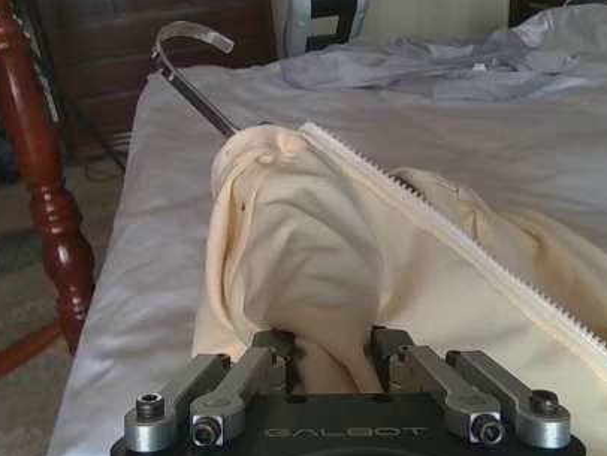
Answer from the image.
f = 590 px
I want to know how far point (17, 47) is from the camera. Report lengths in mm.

I'd say 1098 millimetres.

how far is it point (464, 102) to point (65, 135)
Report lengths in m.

~2.403 metres

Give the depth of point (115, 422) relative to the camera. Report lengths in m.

Approximately 0.442 metres.

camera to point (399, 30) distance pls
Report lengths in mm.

Its depth is about 3604 millimetres.

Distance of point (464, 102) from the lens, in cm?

111.1 centimetres, roughly.

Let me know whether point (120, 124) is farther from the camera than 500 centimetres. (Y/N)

N

